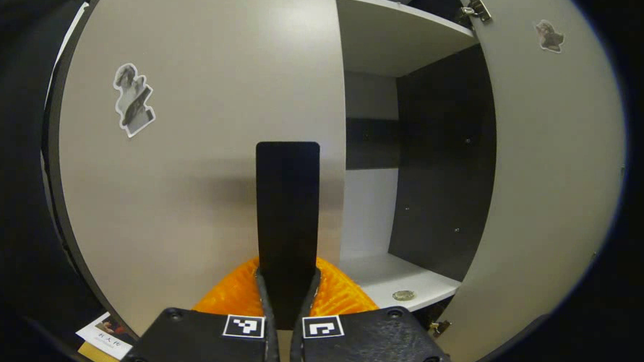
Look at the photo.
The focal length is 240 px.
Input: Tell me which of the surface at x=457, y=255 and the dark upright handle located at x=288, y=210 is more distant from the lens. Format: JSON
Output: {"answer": "surface at x=457, y=255"}
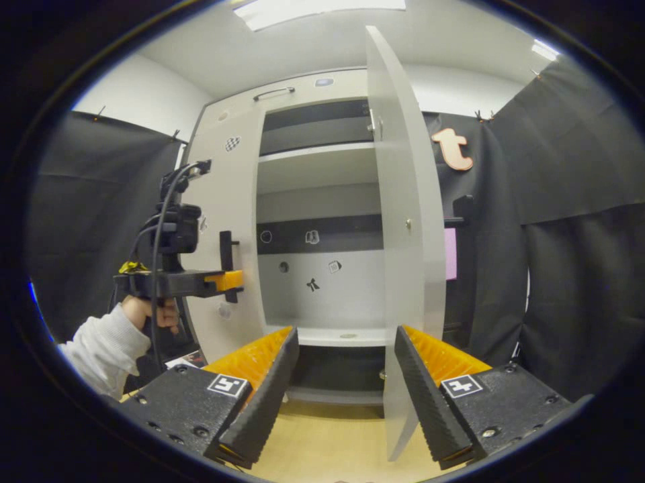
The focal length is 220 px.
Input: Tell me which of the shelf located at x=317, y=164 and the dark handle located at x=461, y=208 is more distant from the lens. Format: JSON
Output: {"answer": "shelf"}
